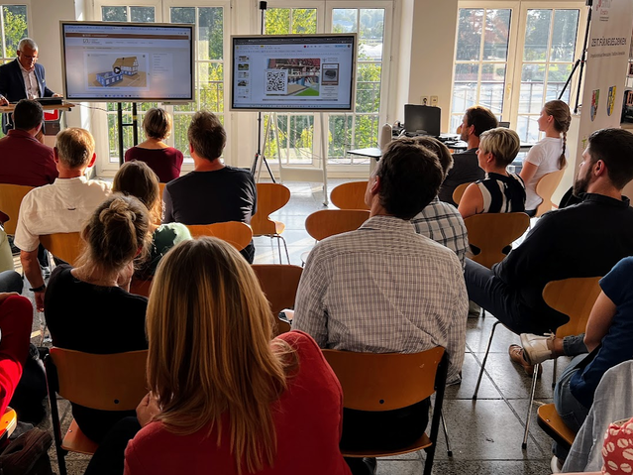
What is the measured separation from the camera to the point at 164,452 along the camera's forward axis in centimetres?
124

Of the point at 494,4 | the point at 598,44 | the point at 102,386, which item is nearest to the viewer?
the point at 102,386

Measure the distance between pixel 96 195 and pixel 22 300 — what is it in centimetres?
123

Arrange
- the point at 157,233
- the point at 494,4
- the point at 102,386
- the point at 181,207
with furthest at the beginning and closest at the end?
the point at 494,4
the point at 181,207
the point at 157,233
the point at 102,386

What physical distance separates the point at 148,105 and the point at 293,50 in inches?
74.0

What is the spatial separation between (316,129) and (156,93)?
236 centimetres

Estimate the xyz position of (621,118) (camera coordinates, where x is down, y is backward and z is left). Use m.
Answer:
(-1.16, -6.72, -2.97)

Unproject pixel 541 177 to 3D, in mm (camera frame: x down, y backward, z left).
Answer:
(-437, -4912, -1610)

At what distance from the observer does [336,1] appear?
786cm

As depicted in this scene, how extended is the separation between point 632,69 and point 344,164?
3310mm

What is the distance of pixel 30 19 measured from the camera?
7.38m

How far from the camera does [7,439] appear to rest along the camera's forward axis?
2.14 meters

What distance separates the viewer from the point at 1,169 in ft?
13.6

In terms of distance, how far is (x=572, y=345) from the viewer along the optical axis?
2861mm

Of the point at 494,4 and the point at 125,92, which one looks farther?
the point at 494,4

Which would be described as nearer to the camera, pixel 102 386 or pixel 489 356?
pixel 102 386

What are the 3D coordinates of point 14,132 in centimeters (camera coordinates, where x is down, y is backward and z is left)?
(-69, -420, 200)

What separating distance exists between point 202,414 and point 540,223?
1986mm

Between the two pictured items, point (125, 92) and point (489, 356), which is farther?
point (125, 92)

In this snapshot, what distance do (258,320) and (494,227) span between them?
253cm

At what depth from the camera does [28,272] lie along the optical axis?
11.2 ft

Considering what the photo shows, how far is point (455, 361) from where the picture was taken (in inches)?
84.9

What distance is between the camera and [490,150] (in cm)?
371
